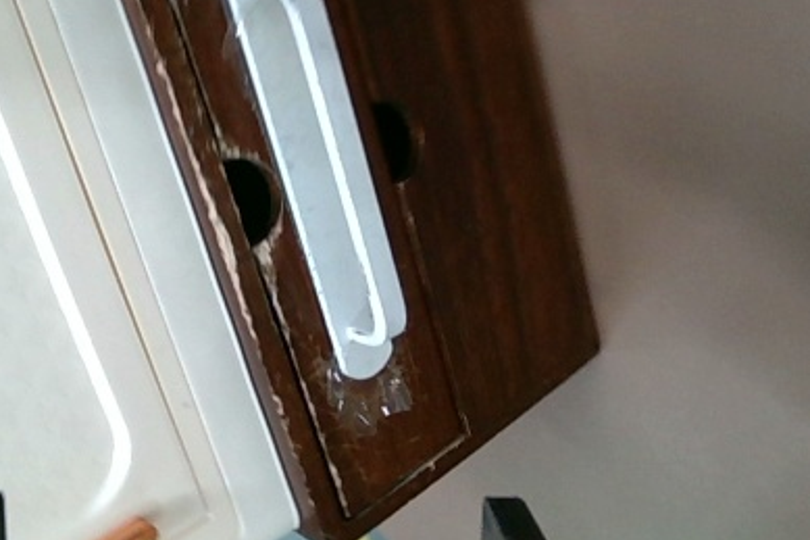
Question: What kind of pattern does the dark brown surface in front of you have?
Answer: Streaky wood grain

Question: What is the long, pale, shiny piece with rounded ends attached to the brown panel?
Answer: It looks like a silver-white bar handle.

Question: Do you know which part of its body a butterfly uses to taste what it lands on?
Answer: A butterfly tastes with its feet.

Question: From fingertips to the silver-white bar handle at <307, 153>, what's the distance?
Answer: 199 millimeters, roughly.

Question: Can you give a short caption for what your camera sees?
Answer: A tilted close-up of a worn dark brown wooden box with round holes, beside a glossy white surface.

